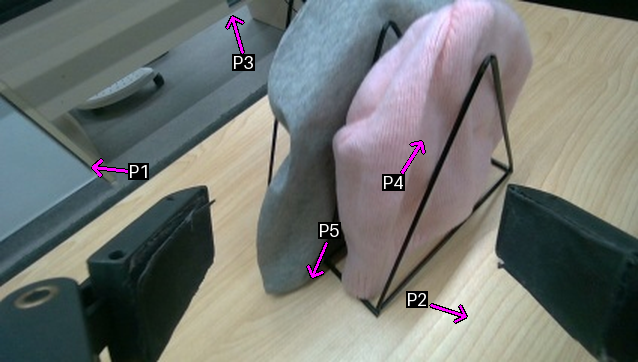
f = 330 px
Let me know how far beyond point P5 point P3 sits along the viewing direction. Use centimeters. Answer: 170.8 cm
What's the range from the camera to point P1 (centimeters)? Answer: 123.9 cm
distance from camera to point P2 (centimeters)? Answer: 24.8 cm
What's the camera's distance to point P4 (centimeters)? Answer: 16.1 cm
